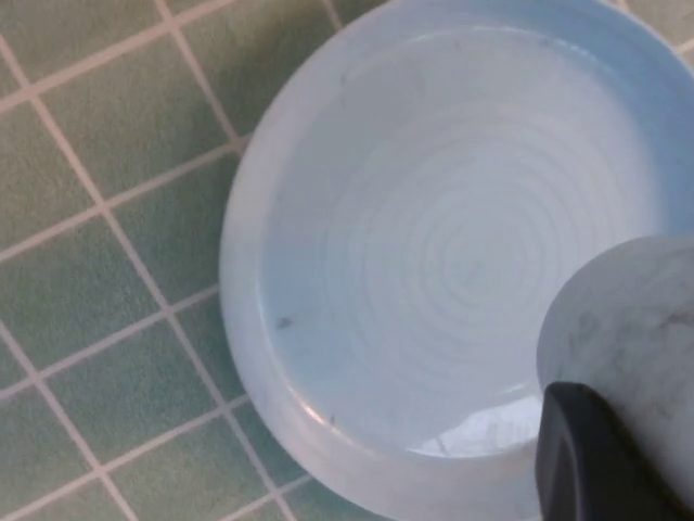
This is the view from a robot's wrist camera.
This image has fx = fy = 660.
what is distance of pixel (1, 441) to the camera 242 mm.
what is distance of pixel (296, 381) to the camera 250 mm.
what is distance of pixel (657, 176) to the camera 260 mm.
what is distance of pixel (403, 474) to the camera 262 mm.
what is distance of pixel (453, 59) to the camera 240 mm.
